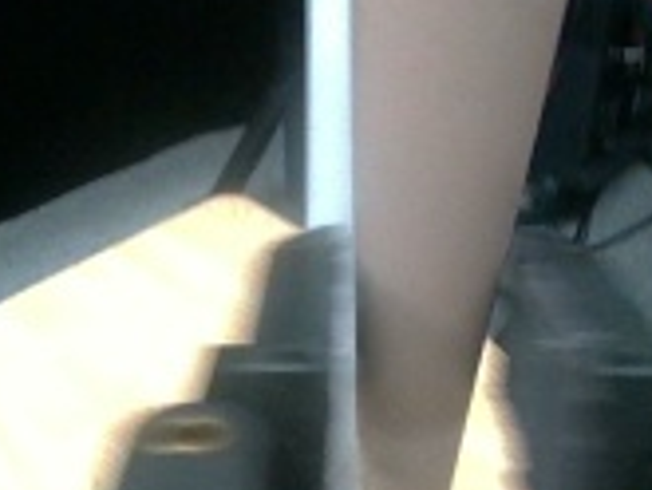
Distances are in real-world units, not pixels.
dist the spot at (650, 215) to the spot at (393, 163): 1.89 meters
depth of the spot at (77, 69): 1.58 meters
direct distance the spot at (171, 163)–the spot at (69, 195): 0.24 meters
the spot at (389, 69) distance to camera: 0.08 meters
the spot at (444, 167) ↔ the spot at (389, 69) distance: 0.01 meters
